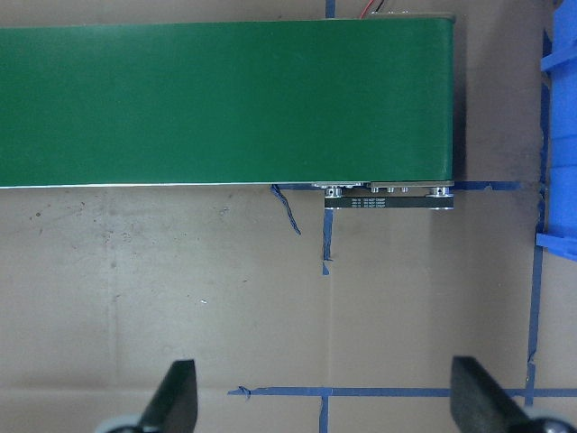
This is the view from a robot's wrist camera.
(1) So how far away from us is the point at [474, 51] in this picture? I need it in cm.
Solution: It's about 45.4 cm away.
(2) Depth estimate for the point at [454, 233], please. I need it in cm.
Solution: I'd estimate 47.0 cm.
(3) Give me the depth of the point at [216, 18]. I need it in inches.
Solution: Somewhere near 17.9 in.
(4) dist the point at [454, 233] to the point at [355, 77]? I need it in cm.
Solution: 21.0 cm or so.
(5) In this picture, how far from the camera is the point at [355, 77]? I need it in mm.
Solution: About 392 mm.
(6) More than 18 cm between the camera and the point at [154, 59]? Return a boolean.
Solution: true
